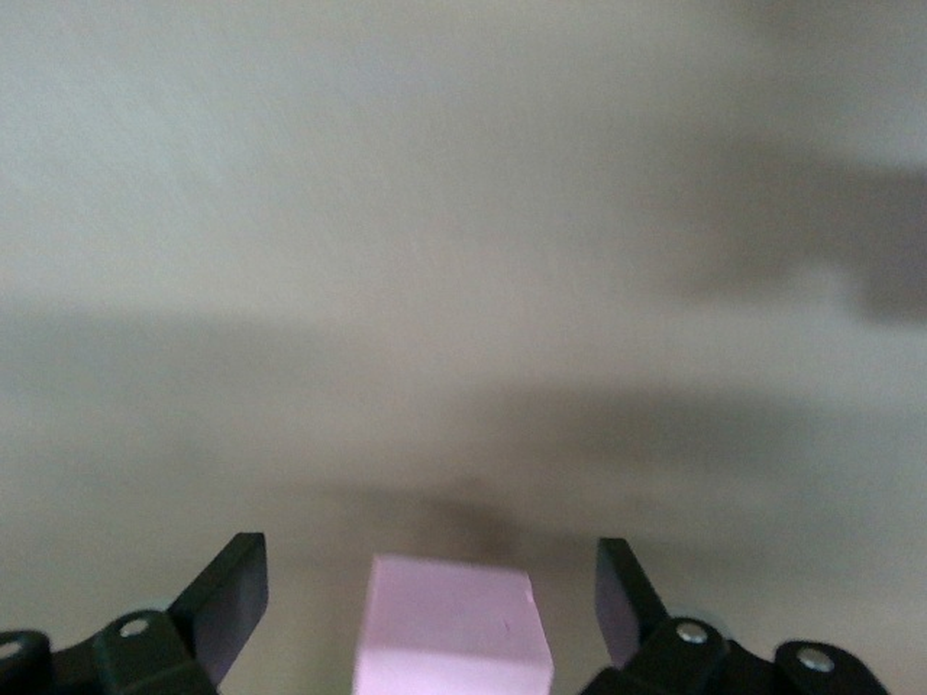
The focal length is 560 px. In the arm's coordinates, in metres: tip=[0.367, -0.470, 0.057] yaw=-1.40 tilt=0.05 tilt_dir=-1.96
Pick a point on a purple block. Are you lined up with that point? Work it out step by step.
Purple block: pixel (452, 629)
Where the gripper would land: (435, 490)
Offset right in the image ≈ 0.006 m
Offset up in the image ≈ -0.018 m
Image right, in the arm's axes = (cos(yaw), sin(yaw)) = (cos(-1.40), sin(-1.40)) = (0.170, -0.985)
Image up, in the arm's axes = (-sin(yaw), cos(yaw)) = (0.985, 0.170)
Move = offset right × image right + offset up × image up = 0.006 × (0.170, -0.985) + (-0.018) × (0.985, 0.170) = (-0.017, -0.009) m
Target = tip + move = (0.367, -0.470) + (-0.017, -0.009) = (0.350, -0.479) m
Length of the move = √((-0.017)² + (-0.009)²) = 0.019 m
Lined up (within 0.02 m)? 0.019 < 0.02, so yes
